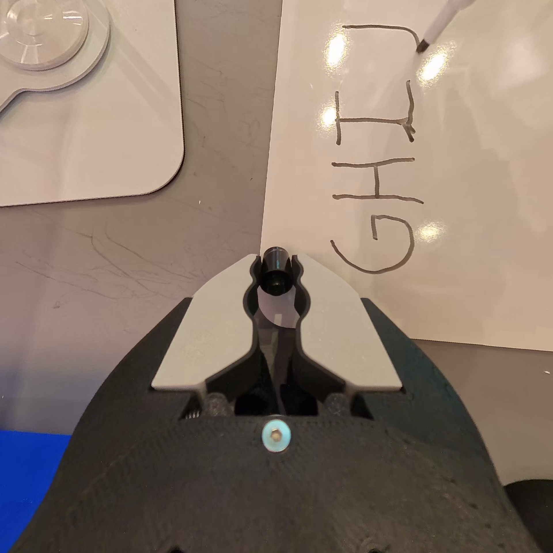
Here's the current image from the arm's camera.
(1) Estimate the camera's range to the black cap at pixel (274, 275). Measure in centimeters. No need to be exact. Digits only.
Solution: 12
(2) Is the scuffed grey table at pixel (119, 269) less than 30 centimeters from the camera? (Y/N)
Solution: Y
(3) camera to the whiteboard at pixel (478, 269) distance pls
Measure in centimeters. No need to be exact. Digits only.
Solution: 15
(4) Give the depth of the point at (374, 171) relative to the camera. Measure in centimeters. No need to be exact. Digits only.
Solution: 15
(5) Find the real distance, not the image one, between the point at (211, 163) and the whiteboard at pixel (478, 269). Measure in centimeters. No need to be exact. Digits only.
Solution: 18
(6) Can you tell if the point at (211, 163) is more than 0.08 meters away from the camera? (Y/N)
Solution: Y
